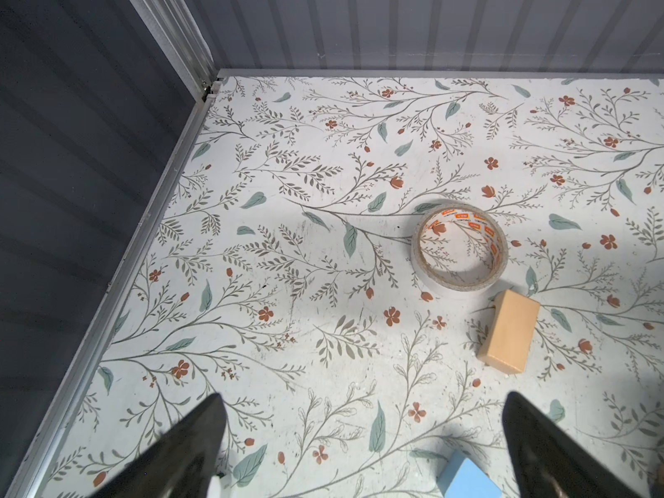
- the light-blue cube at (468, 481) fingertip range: 16.3 centimetres.
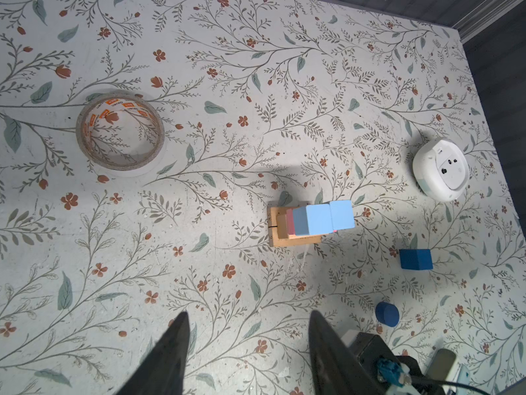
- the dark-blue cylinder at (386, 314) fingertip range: 32.7 centimetres.
